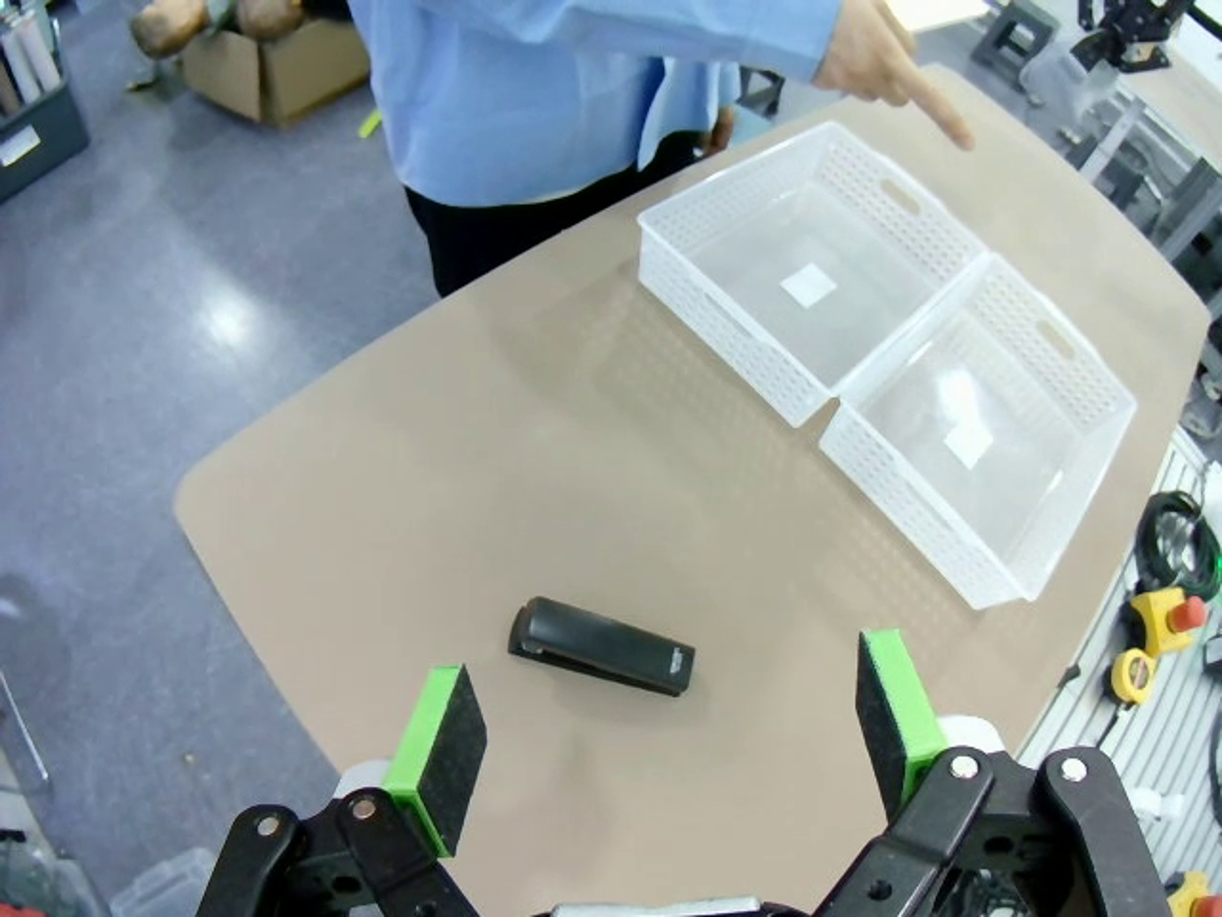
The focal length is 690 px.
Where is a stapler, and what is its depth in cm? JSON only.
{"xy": [604, 646], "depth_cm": 41.4}
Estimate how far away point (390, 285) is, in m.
1.666
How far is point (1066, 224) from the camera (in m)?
0.766
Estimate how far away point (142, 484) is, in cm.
135.0
